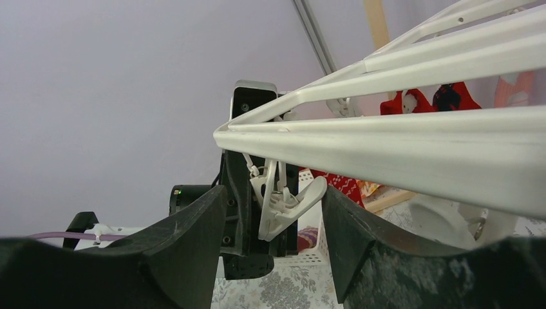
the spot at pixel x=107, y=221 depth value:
72.9cm
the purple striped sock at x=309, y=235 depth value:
60.5cm
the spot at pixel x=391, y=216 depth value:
63.6cm
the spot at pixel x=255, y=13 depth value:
70.9cm
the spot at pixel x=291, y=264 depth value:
67.3cm
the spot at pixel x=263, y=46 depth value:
74.5cm
